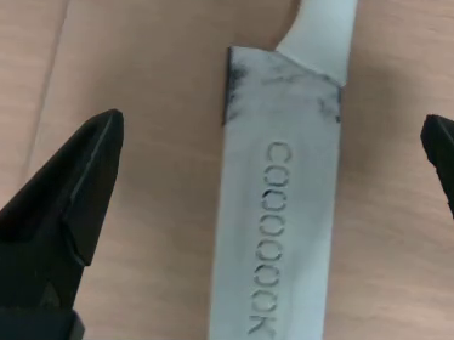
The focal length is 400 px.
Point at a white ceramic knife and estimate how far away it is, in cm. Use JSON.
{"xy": [288, 80], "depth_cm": 15.8}
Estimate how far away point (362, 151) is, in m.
0.167
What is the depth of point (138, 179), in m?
0.159
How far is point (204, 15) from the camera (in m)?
0.173
